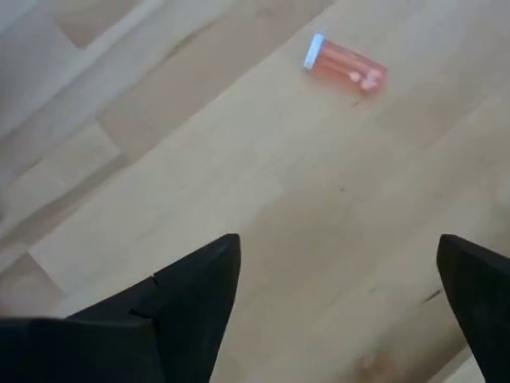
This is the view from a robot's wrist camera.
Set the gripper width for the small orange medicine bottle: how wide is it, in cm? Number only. 2.5
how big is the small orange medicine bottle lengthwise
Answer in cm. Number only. 6.7
